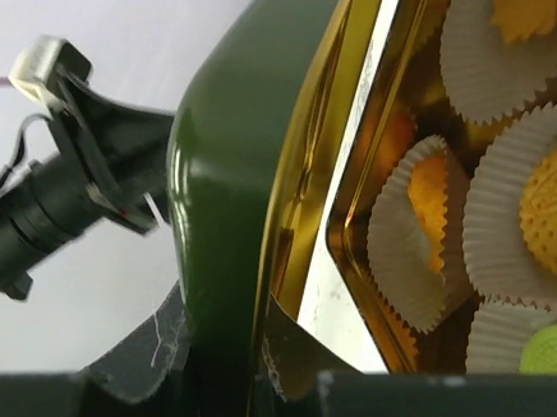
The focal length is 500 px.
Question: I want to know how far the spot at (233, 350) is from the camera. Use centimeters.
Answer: approx. 8.2 centimeters

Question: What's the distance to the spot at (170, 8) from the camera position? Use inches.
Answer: approx. 23.8 inches

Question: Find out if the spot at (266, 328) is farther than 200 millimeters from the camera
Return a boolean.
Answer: false

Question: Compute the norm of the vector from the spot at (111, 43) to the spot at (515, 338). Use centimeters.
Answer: approx. 55.3 centimeters

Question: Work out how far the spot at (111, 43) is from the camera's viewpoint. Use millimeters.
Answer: approx. 602 millimeters

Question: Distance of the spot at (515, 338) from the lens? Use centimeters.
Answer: approx. 22.3 centimeters

